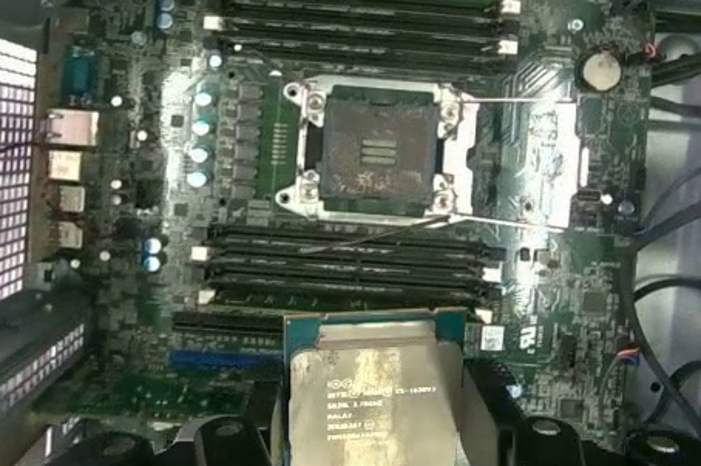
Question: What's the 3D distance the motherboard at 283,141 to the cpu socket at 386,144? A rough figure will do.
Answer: 54 millimetres

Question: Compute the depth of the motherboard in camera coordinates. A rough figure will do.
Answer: 322 millimetres

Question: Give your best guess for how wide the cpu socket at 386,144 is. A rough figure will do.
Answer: 89 millimetres

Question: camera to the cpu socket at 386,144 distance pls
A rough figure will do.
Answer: 321 millimetres

